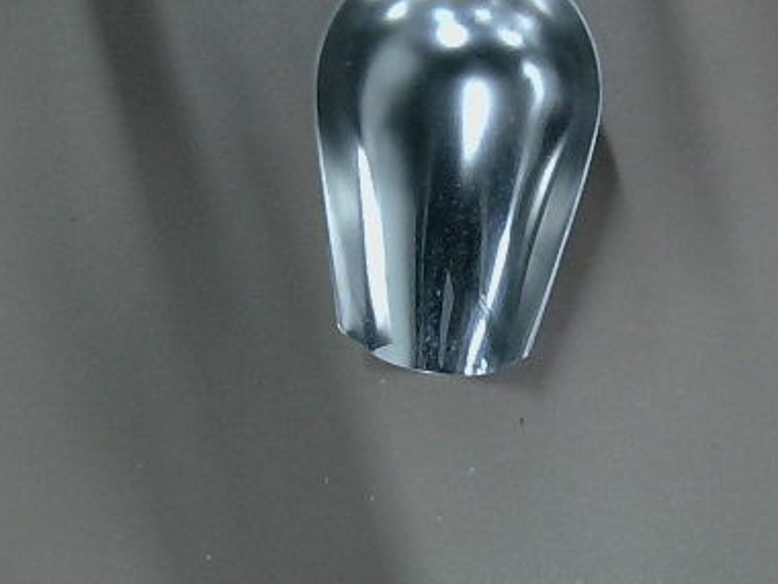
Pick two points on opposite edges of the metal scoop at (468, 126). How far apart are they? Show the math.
Physical size: about 9.5 cm
Edge pixels: (318, 126), (596, 126)
Size in pixels = 596 - 318 = 278 px
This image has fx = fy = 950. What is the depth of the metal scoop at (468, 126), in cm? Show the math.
Depth = focal length * physical size / size in pixels = 950 * 9.5 / 278 = 32.5 cm
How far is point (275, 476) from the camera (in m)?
0.359
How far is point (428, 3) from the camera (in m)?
0.314
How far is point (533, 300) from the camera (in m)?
0.337
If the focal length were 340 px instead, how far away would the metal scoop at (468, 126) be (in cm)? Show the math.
Depth = focal length * physical size / size in pixels = 340 * 9.5 / 278 = 11.6 cm
